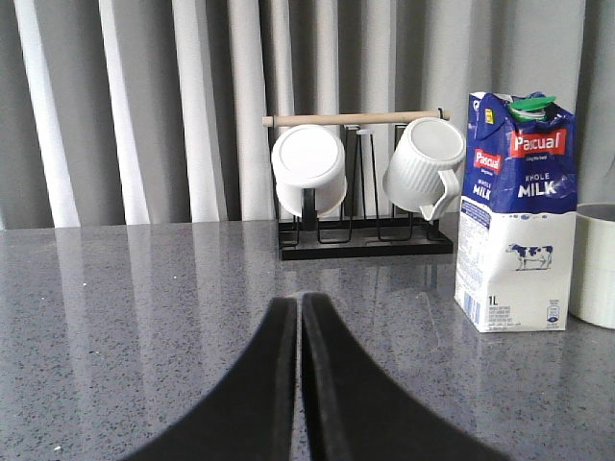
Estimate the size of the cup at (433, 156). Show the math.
True span ≈ 11.8 cm
Endpoints: (409, 211), (449, 122)
Apparent span = √((449 - 409)² + (211 - 122)²) = 98 px
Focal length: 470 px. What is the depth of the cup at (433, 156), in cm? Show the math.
Distance from the camera = focal length × true span / apparent span = 470 × 11.8 / 98 = 56.6 cm
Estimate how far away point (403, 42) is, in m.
0.740
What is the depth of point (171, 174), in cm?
78.0
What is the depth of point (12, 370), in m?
0.379
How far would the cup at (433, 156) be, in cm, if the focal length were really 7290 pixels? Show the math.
Distance from the camera = focal length × true span / apparent span = 7290 × 11.8 / 98 = 877.8 cm
